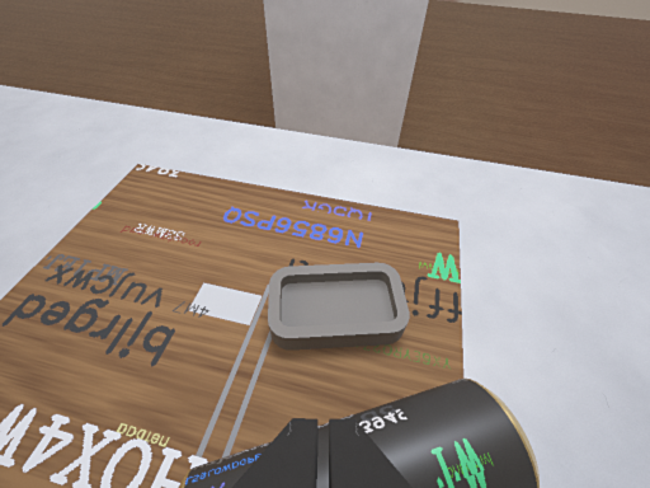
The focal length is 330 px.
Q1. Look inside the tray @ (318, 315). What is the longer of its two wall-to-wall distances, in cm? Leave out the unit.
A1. 7.1

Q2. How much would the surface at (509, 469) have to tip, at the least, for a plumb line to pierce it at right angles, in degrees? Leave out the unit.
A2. 25

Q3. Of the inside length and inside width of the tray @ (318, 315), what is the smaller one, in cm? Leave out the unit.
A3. 3.7

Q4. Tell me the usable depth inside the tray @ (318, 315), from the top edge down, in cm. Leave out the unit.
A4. 1.0

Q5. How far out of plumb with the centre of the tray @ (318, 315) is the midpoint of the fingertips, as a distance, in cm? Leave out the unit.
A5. 9.1

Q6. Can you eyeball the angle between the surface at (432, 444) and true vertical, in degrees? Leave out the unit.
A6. 82

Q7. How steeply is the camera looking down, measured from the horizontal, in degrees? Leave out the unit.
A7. 49

